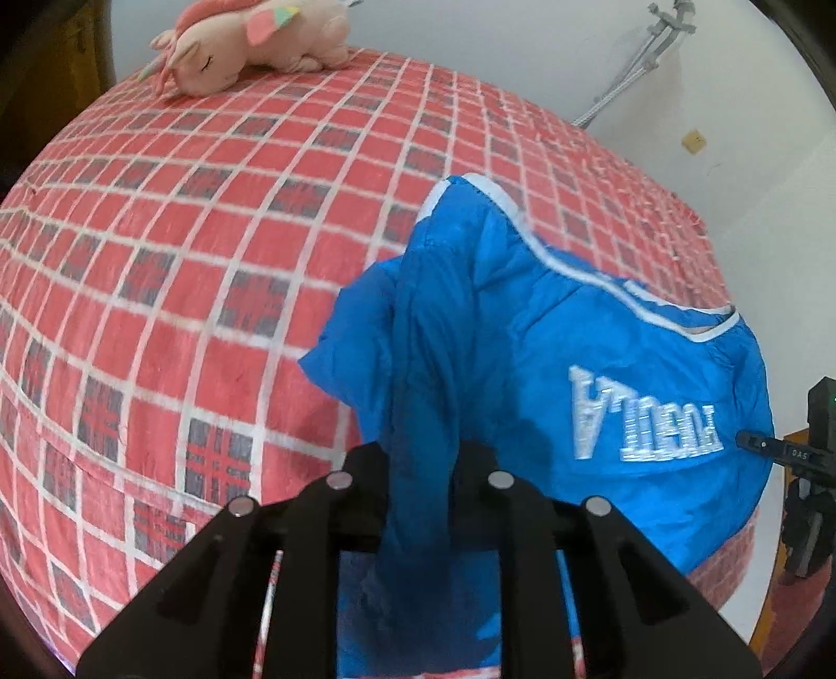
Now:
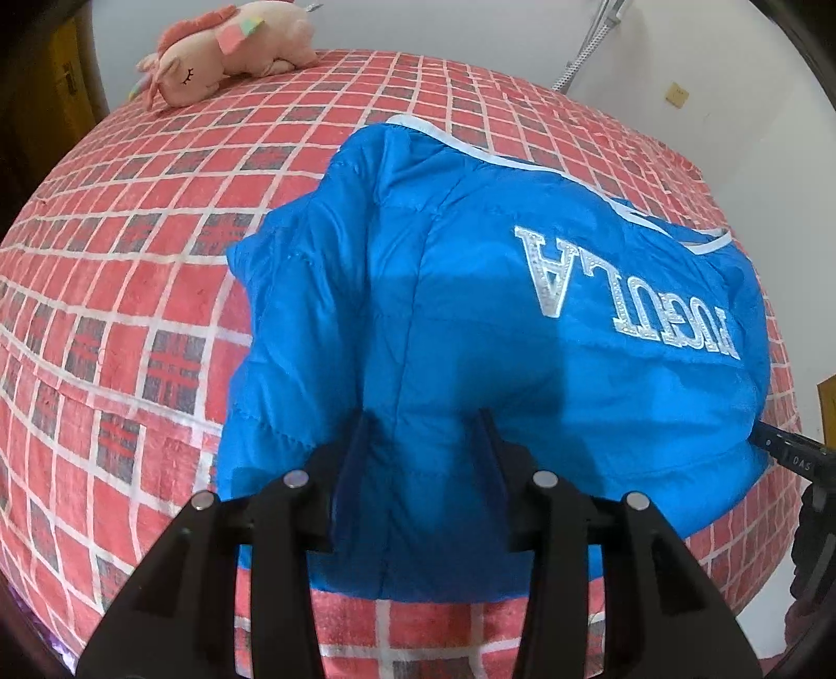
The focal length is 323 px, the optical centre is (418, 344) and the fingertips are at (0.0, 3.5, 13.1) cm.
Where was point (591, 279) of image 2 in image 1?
[614, 415]
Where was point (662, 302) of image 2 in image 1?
[662, 417]
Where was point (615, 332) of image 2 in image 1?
[625, 464]
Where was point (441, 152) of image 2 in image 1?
[518, 250]
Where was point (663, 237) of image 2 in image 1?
[674, 335]
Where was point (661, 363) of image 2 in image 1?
[652, 482]
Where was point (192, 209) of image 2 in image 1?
[213, 258]
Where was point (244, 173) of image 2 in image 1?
[273, 216]
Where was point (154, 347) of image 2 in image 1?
[190, 438]
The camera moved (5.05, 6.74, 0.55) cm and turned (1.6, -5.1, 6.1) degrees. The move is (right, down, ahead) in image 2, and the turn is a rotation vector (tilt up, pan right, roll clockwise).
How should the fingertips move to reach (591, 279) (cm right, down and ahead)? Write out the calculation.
Match in image 1: (614, 415)
Lens distortion: too large to triangulate
Depth ≈ 15.1 cm
Right of the camera ≈ 9.2 cm
Down from the camera ≈ -3.4 cm
Offset = (right, down, depth) − fingertips = (9.2, -3.4, 15.1) − (0.0, 3.5, 13.1) = (9.2, -6.9, 2.0) cm
Between the fingers? no
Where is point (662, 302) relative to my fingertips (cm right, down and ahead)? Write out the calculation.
Match in image 1: (662, 417)
Lens distortion: too large to triangulate
Depth ≈ 16.9 cm
Right of the camera ≈ 16.3 cm
Down from the camera ≈ -2.8 cm
Offset = (right, down, depth) − fingertips = (16.3, -2.8, 16.9) − (0.0, 3.5, 13.1) = (16.3, -6.3, 3.8) cm
Between the fingers? no
